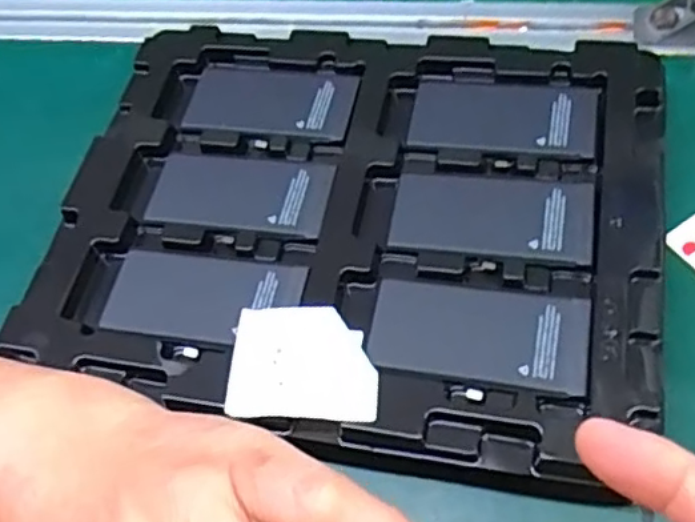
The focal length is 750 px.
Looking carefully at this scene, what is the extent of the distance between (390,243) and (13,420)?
0.576 feet

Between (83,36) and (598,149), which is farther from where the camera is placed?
(83,36)

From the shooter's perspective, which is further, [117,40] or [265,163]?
[117,40]

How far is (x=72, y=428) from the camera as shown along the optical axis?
21.6cm

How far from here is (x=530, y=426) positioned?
280mm

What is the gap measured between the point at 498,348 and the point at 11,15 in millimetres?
403

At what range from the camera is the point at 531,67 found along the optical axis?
0.380 metres

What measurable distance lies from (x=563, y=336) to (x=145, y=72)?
0.266m

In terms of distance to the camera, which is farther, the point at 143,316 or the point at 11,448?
the point at 143,316

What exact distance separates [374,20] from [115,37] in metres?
0.165

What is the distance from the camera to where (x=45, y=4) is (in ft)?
1.646

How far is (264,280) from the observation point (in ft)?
1.103

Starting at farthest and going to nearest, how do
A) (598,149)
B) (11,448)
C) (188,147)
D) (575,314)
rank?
(188,147) > (598,149) > (575,314) > (11,448)

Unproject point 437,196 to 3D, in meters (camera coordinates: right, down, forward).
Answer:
(0.042, -0.030, 0.352)

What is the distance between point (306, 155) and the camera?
373 mm

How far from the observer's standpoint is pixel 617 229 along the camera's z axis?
0.326 meters

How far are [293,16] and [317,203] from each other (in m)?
0.167

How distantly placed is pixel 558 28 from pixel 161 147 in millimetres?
237

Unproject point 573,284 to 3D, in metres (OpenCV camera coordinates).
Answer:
(0.095, 0.010, 0.317)

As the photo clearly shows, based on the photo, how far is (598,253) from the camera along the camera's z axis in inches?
12.66

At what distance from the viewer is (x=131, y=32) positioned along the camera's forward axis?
1.600 ft

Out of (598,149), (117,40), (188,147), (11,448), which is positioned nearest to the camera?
(11,448)

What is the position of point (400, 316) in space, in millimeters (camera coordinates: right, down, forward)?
(22, 23, 321)
